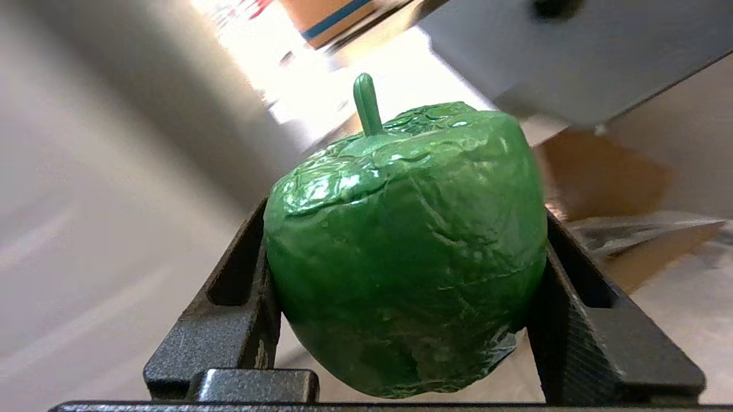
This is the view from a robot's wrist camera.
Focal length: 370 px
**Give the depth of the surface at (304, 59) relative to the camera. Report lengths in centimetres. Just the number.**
54.4

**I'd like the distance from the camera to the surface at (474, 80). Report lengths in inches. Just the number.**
14.9

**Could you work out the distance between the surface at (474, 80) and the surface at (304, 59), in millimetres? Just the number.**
277

